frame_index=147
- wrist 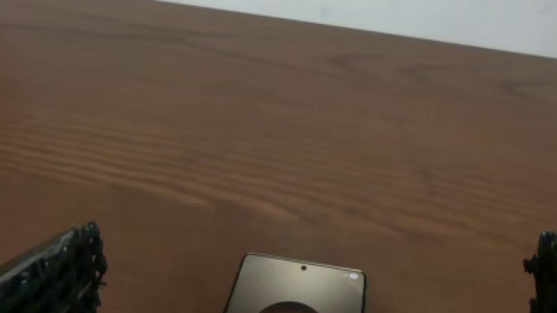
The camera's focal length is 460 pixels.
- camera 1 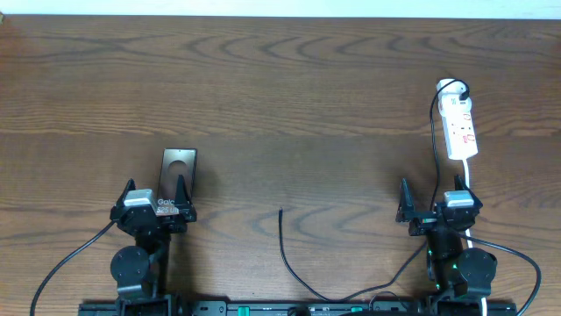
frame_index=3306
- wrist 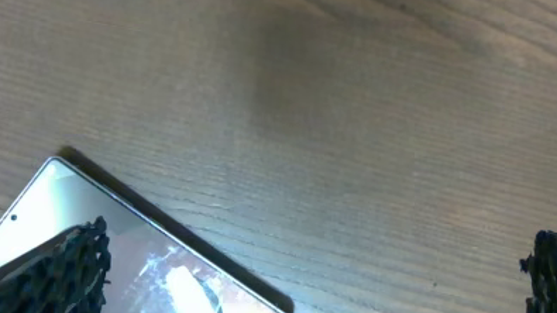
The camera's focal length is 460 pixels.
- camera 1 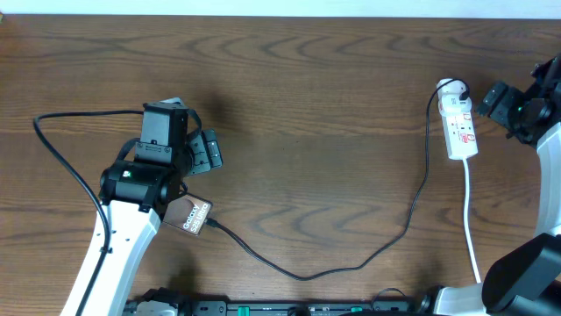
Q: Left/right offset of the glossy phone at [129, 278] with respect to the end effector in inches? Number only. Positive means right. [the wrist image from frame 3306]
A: -4.2
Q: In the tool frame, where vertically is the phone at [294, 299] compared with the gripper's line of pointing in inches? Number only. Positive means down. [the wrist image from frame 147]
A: +5.8
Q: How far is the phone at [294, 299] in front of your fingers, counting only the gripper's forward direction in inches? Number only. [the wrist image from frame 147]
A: 4.4
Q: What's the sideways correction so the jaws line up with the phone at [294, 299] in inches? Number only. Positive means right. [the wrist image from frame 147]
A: -0.7
